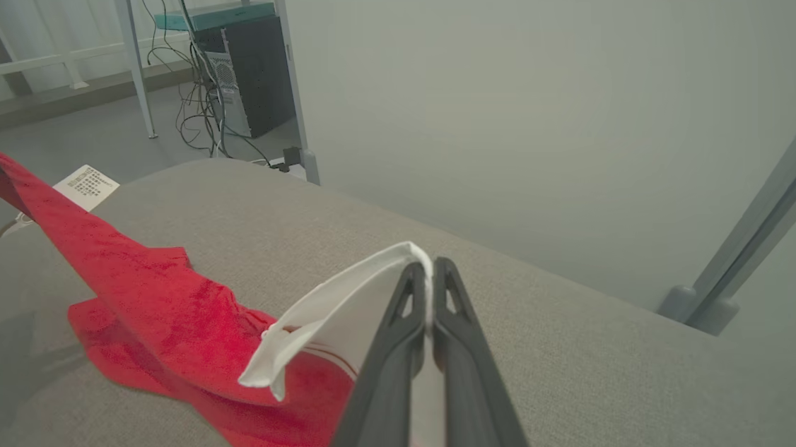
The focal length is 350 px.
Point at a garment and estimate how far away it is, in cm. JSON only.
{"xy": [166, 330], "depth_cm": 30.3}
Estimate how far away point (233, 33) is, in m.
1.108
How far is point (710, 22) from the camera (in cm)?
44.4
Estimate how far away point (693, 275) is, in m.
0.614
